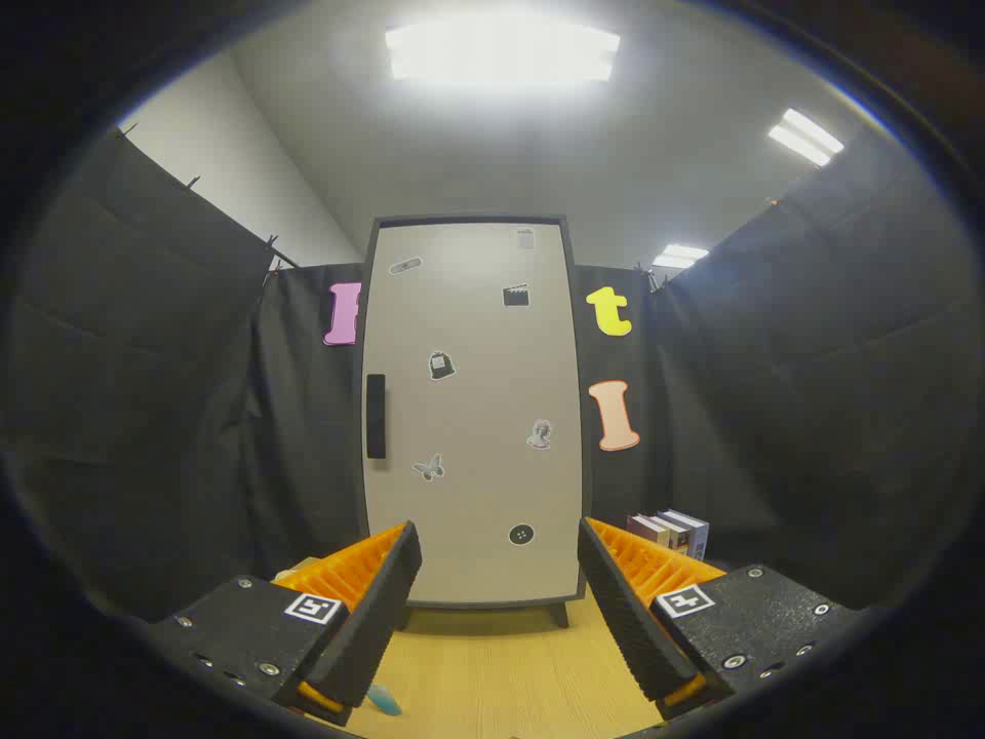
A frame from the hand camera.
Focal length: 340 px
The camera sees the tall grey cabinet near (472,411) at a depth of 494 mm.
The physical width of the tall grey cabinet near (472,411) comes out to 325 mm.
